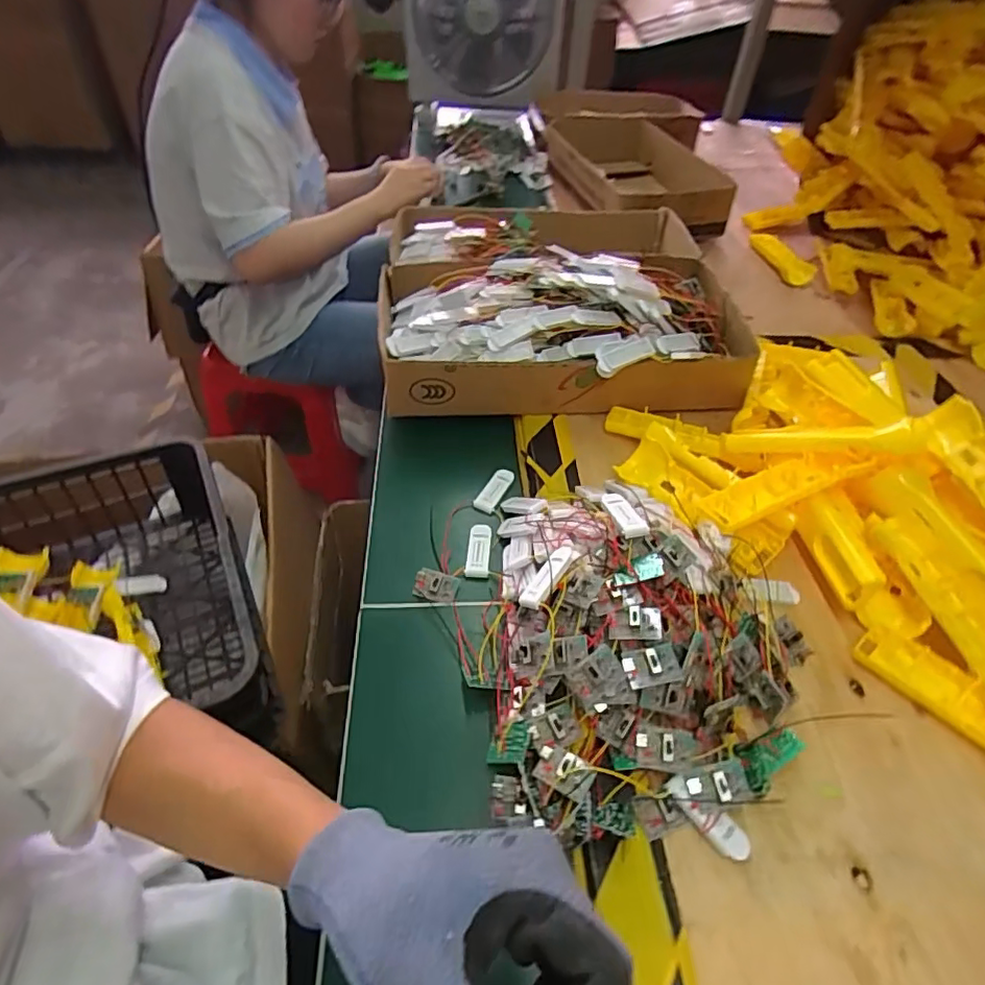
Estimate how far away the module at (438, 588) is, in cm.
51.3
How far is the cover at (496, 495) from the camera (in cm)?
59.8
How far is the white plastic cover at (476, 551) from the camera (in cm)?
54.1
